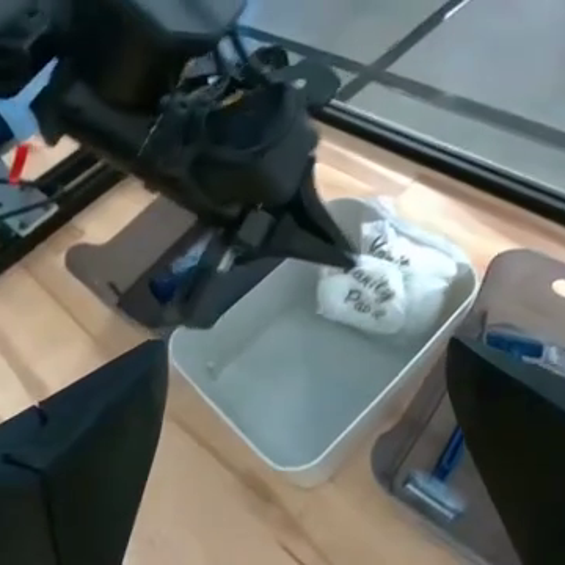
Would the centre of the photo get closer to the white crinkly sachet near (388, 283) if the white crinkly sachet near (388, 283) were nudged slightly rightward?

No

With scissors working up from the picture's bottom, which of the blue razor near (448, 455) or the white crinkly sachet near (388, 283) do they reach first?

The blue razor

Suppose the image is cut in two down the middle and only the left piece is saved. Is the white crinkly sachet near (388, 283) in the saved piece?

No

